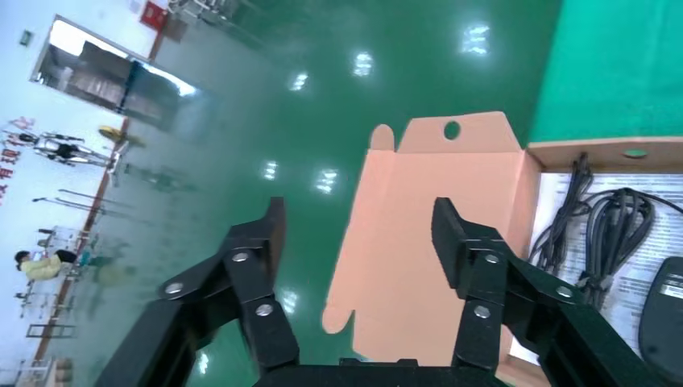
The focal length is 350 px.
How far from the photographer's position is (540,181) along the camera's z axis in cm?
31.2

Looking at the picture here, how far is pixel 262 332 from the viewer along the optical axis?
8.5 centimetres

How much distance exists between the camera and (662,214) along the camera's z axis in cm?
24.9
